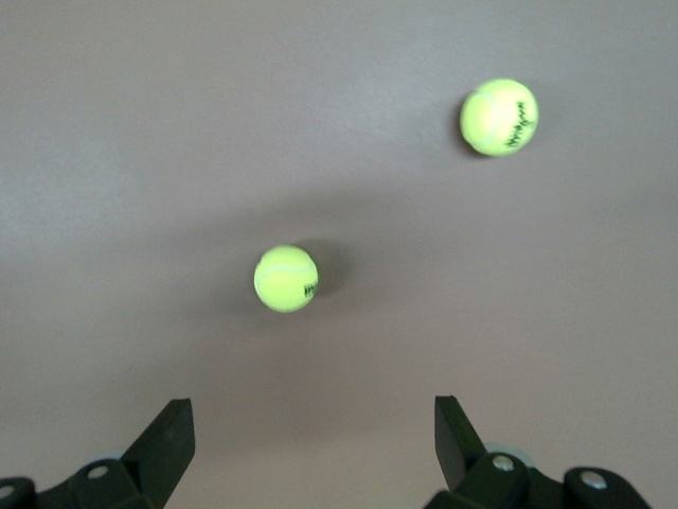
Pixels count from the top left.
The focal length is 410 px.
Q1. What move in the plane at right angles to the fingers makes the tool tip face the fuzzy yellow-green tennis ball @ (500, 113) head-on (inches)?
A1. 6.2 inches to the right, then 6.5 inches up

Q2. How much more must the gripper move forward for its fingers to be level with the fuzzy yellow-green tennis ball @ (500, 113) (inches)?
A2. 9.0 inches

